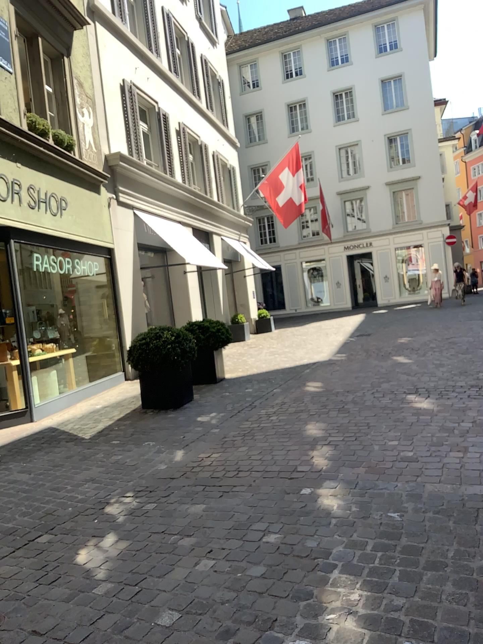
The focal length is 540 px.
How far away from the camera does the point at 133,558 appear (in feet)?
9.03

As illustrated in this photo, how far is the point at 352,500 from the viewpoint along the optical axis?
3123 millimetres

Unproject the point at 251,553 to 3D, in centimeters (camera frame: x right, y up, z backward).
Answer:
(4, -114, -263)

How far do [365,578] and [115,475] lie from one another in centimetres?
242

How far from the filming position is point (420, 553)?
2.45m

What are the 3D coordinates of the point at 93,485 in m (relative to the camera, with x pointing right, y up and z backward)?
(-1.11, -1.23, -4.00)

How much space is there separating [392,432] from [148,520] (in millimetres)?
2146

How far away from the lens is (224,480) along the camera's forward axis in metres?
3.77

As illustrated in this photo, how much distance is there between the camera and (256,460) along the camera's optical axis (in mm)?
4141

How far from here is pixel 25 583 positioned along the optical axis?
8.77 feet

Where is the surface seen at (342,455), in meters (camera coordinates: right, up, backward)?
(0.74, -1.00, -3.98)

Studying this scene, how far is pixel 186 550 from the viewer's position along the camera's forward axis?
2754 millimetres

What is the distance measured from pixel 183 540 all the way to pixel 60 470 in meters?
1.93

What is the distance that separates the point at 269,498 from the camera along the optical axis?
3330 millimetres

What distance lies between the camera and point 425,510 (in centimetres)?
288
